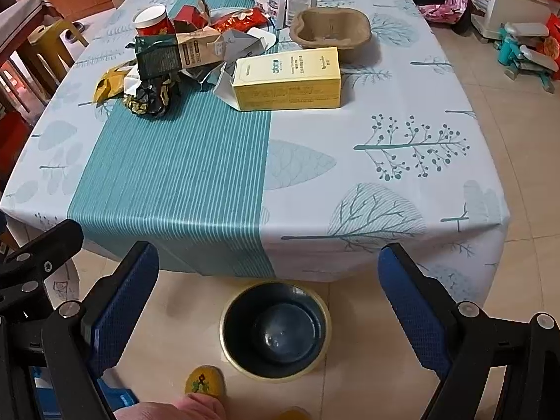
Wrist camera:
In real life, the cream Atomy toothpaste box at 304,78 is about 114 mm long.
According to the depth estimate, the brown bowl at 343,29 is 387 mm from the camera.
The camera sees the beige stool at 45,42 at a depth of 1347 mm.
